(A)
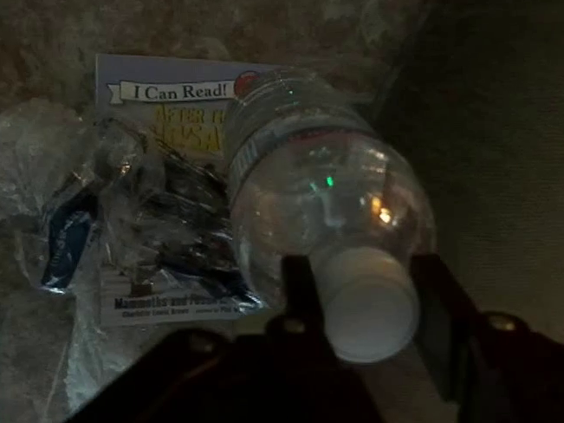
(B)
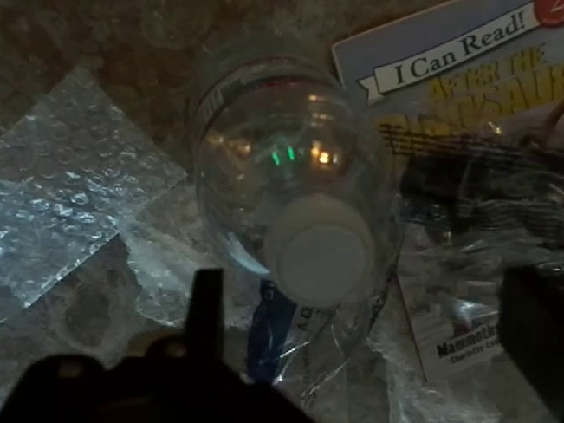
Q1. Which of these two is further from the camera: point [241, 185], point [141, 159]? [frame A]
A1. Point [141, 159]

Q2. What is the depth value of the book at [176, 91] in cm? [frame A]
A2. 49.9 cm

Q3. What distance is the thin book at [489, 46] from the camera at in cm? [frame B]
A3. 34.9 cm

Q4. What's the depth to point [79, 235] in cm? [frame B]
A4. 35.6 cm

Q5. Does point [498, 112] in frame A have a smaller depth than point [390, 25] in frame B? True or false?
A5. False

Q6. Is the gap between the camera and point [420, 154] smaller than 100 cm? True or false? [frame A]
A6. True

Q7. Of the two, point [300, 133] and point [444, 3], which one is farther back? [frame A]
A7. Point [444, 3]

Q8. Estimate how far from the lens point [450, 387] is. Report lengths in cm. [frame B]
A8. 43.7 cm

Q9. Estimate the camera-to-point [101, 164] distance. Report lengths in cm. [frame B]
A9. 34.1 cm

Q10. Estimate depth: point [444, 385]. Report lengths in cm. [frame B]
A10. 43.4 cm

